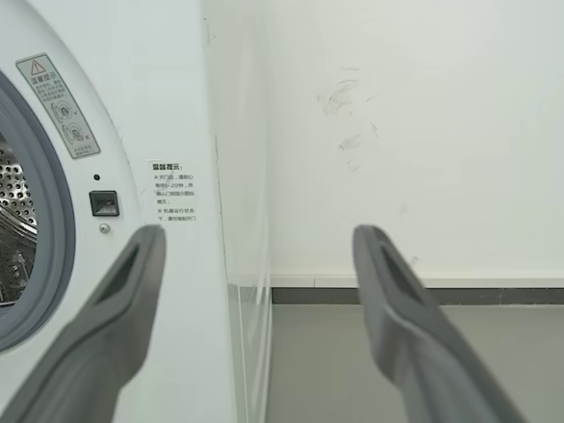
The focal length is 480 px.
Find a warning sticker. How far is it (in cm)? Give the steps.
Pixel: (38, 71)
Opposite edges: (30, 58), (89, 155)
Size in the image = √((89 - 30)² + (155 - 58)²) = 114 px
True size ≈ 8.2 cm
Distance from the camera = focal length · true size / size in the image = 480 · 8.2 / 114 = 34.5 cm
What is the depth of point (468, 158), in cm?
95.0
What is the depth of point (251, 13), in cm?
59.9
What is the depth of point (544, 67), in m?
0.87
